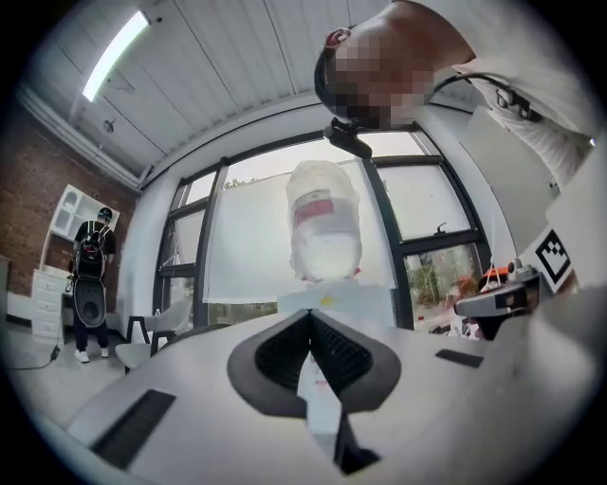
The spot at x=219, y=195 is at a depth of 59.9 inches.
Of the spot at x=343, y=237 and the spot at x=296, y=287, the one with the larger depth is the spot at x=296, y=287.
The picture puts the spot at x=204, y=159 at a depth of 63.2 inches.
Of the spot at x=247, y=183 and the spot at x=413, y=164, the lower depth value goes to the spot at x=413, y=164.
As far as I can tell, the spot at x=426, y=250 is 34.6 inches from the camera.
